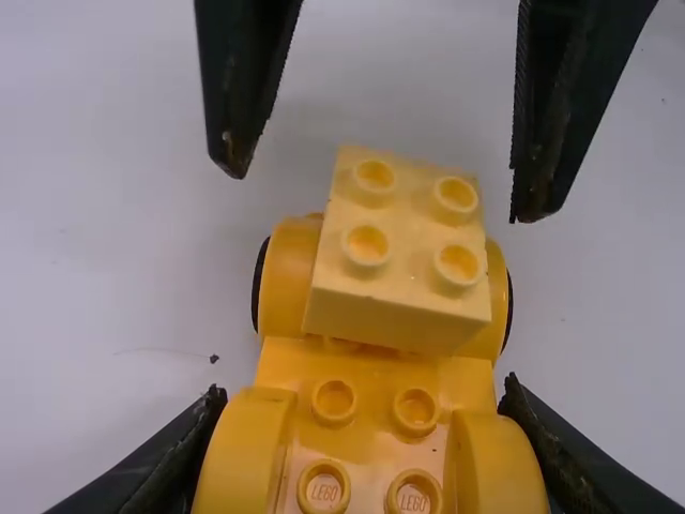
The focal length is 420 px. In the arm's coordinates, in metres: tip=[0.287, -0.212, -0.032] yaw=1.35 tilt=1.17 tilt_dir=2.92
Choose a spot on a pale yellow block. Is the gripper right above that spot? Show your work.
Pale yellow block: pixel (396, 257)
Where the gripper would land: (353, 412)
Gap right in the picture ≈ 0.008 m
Gap up in the picture ≈ 0.016 m
Picture right, in the arm's axes = (cos(yaw), sin(yaw)) = (cos(1.35), sin(1.35)) = (0.219, 0.976)
Picture up, in the arm's axes = (-sin(yaw), cos(yaw)) = (-0.976, 0.219)
Move = gap right · picture right + gap up · picture up = 0.008 · (0.219, 0.976) + 0.016 · (-0.976, 0.219) = (-0.014, 0.011) m
New position = tip + move = (0.287, -0.212) + (-0.014, 0.011) = (0.273, -0.201) m
Distance to move = √((-0.014)² + 0.011²) = 0.018 m
Lined up (within 0.02 m)? 0.018 < 0.02, so yes
